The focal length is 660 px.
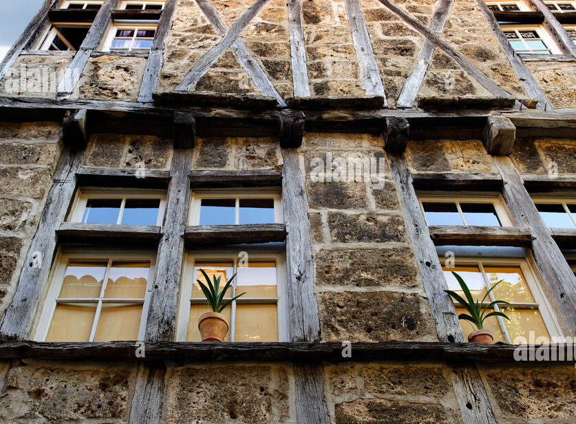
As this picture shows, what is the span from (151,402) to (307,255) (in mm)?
1303

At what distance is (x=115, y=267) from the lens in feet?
14.2

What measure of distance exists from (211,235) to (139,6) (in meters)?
3.91

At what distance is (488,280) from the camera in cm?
421

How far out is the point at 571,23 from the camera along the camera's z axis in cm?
689

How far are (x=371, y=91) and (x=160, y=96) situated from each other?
1718mm

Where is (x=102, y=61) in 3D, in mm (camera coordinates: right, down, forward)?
(-1593, -1298, 5824)

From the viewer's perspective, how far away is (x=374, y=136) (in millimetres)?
5174

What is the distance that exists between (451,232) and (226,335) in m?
1.66

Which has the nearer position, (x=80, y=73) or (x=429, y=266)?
(x=429, y=266)

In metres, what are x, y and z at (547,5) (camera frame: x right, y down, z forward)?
(2.94, -2.34, 7.21)

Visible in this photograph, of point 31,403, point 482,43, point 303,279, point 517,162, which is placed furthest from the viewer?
point 482,43

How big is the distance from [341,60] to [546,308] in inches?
116

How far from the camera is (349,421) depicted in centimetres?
324

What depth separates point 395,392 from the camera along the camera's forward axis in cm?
336

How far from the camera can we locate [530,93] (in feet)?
18.2

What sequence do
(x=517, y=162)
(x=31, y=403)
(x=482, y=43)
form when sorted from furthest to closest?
(x=482, y=43) → (x=517, y=162) → (x=31, y=403)

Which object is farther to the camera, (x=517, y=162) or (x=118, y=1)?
(x=118, y=1)

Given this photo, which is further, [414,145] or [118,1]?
[118,1]

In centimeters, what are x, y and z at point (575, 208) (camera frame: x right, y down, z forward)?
(218, -2, 482)

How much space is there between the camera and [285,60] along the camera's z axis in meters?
5.88

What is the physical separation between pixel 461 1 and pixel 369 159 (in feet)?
10.2

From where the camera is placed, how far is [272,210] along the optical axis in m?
4.69
